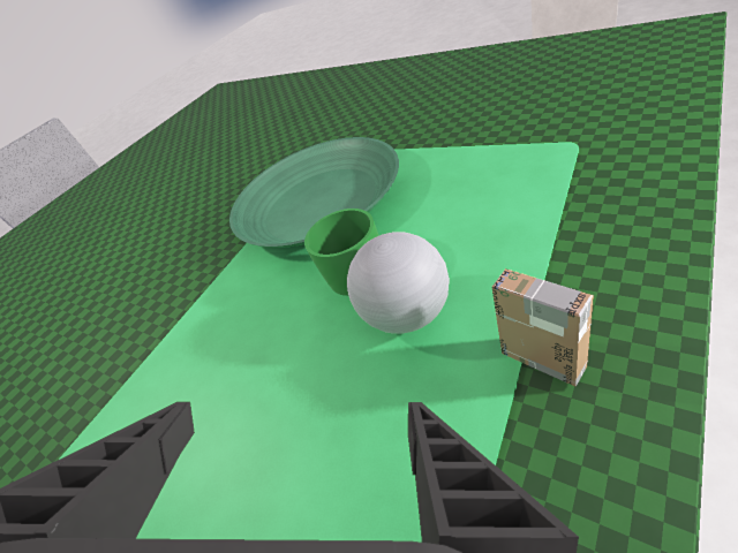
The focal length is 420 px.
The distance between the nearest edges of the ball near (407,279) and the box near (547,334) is 38mm.
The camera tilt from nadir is 48 degrees.
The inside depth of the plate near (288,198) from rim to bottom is 22mm.
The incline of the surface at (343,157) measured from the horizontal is 35 degrees.
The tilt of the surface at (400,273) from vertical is 52 degrees.
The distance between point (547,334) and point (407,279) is 80mm.
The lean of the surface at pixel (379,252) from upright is 81 degrees.
